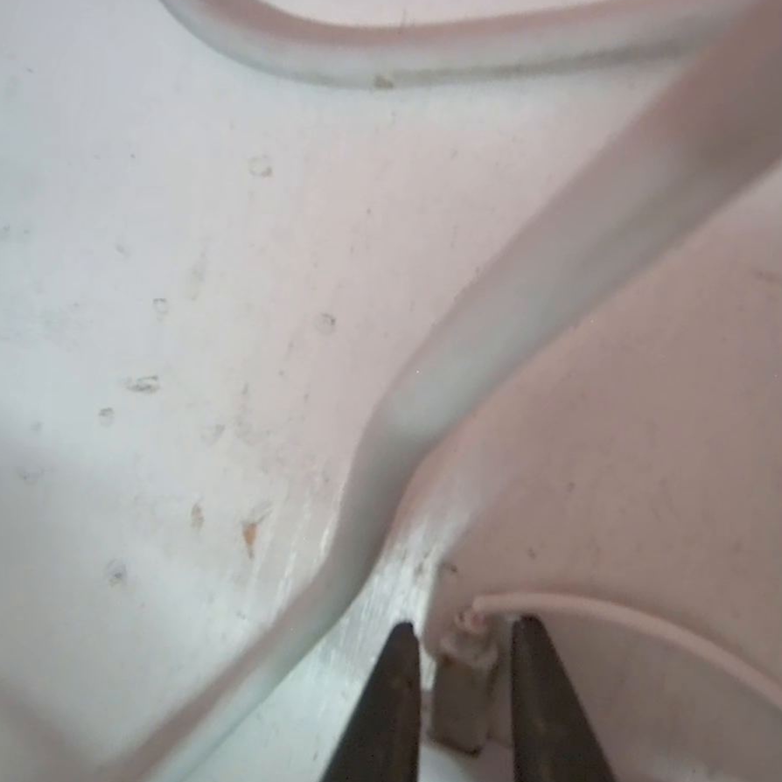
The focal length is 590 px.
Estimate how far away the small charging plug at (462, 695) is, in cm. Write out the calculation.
Real span ~ 2.2 cm
Edges: (455, 748), (474, 610)
Span in pixels = sqrt((474 - 455)**2 + (748 - 610)**2) = 139 px
Depth = focal length * real span / span in pixels = 590 * 2.2 / 139 = 9.3 cm
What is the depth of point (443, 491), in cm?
10.0
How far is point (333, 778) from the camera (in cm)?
6.4
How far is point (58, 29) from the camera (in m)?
0.114
